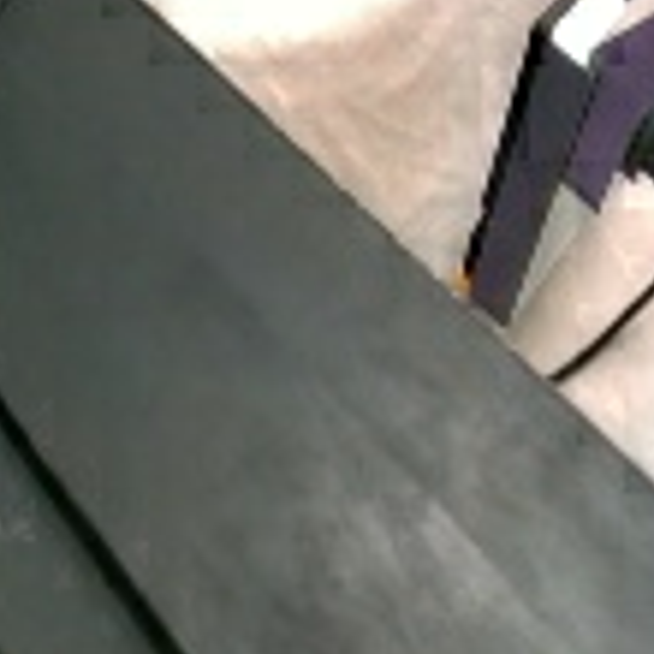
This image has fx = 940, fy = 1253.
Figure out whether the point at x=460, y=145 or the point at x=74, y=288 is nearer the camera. The point at x=74, y=288, it seems.
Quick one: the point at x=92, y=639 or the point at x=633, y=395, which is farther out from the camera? The point at x=633, y=395.
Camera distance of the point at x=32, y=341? Estimated at 0.454 m.
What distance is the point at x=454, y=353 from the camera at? Roughly 0.476 m.
